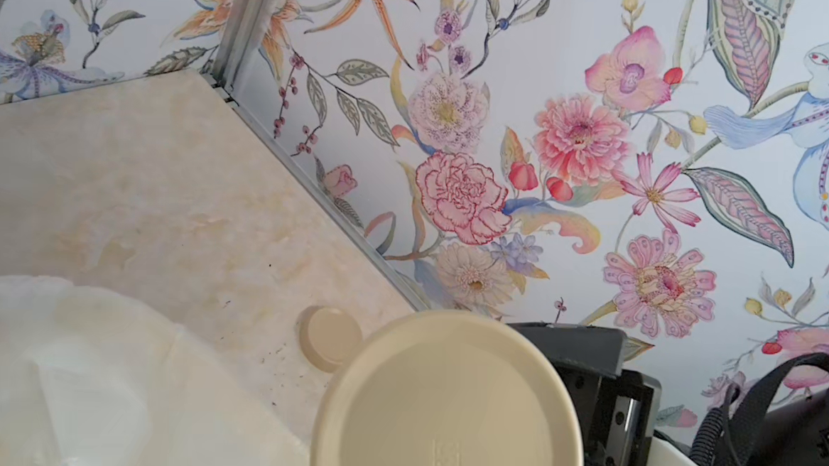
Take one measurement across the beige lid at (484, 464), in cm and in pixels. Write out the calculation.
Actual size ≈ 7.5 cm
Edge pixels: (311, 464), (582, 464)
Apparent size = 582 - 311 = 271 px
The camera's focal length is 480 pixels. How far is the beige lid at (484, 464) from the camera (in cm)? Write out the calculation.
Depth = focal length · actual size / apparent size = 480 · 7.5 / 271 = 13.3 cm
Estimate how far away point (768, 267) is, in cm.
58.4
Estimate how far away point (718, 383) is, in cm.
67.9
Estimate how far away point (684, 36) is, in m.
0.520
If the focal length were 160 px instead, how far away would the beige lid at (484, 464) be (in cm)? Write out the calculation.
Depth = focal length · actual size / apparent size = 160 · 7.5 / 271 = 4.4 cm
